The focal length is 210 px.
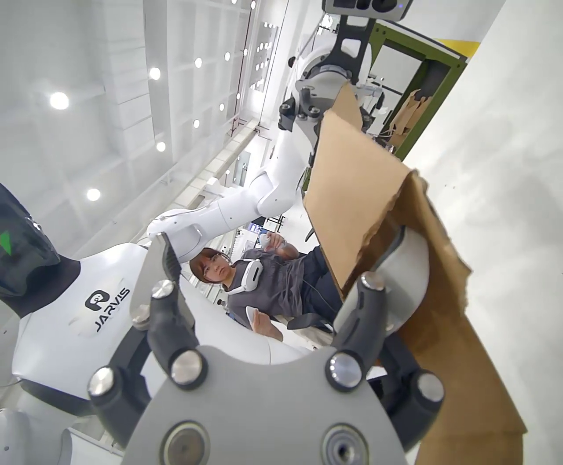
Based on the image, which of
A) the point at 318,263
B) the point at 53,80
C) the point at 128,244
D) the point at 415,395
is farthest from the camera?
the point at 53,80

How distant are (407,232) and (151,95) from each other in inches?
234.40

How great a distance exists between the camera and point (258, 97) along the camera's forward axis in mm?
7000

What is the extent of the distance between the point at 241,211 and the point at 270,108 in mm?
7547

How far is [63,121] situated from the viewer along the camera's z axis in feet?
10.486

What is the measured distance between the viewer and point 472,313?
256 millimetres

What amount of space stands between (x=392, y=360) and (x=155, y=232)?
0.554 m

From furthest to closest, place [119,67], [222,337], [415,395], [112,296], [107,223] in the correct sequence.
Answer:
[107,223]
[119,67]
[222,337]
[112,296]
[415,395]

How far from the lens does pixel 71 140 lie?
3447 millimetres

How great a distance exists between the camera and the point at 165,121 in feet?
15.979

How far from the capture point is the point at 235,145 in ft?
23.067

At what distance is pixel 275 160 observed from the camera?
425 mm

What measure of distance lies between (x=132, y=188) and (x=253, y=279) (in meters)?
4.943

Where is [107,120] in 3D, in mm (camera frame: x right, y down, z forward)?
(-3257, -1909, 3895)

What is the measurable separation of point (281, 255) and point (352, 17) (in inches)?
37.84

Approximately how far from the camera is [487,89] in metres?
0.325

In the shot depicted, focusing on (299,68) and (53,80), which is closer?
(299,68)

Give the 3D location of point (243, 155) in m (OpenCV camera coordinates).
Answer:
(-1.091, -2.183, 7.095)

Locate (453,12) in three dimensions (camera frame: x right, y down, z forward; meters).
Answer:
(1.322, -1.534, 1.349)

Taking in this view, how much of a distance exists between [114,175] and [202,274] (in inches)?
179.10

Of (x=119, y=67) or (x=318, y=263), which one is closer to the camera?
(x=318, y=263)

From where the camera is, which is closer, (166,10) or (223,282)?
(223,282)

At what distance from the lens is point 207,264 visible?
1097mm
